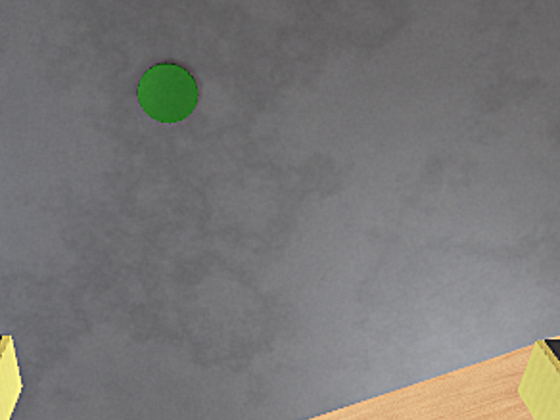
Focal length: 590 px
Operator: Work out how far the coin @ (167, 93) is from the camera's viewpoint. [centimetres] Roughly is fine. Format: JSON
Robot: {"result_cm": 25}
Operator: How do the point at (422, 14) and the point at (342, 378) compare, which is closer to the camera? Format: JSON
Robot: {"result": "point at (422, 14)"}
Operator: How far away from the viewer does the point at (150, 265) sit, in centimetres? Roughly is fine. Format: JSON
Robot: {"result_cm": 29}
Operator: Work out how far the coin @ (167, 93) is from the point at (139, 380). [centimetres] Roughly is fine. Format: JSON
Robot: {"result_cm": 17}
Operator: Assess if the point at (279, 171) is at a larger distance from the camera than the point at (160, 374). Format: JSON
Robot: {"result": false}
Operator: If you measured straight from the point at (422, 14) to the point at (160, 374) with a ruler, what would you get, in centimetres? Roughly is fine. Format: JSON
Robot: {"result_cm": 23}
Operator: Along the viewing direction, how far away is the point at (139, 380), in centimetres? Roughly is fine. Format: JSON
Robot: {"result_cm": 33}
